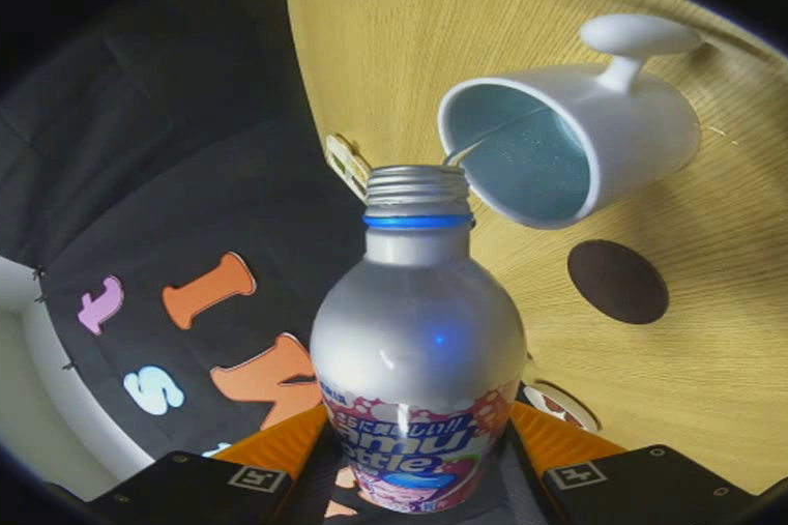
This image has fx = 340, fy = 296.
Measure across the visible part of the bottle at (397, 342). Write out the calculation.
Physical size ~ 6.0 cm
Edge pixels: (315, 370), (514, 304)
Apparent size = sqrt((514 - 315)**2 + (370 - 304)**2) = 210 px
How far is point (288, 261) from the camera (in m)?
0.64
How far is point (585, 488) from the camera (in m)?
0.06
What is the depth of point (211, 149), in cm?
58.6
